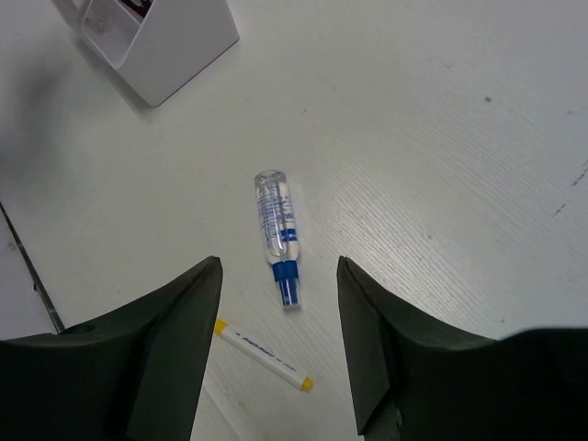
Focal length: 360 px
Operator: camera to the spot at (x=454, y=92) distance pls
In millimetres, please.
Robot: I'd estimate 371 millimetres.
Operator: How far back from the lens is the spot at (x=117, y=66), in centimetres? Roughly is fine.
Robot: 37 centimetres.
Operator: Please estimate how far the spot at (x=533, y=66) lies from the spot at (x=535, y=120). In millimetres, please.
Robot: About 64 millimetres, straight-line.
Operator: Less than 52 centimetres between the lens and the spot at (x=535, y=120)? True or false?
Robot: true
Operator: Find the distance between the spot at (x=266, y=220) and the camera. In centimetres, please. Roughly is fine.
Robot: The spot at (x=266, y=220) sits about 34 centimetres away.
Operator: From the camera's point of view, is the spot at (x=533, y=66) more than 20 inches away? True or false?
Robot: false
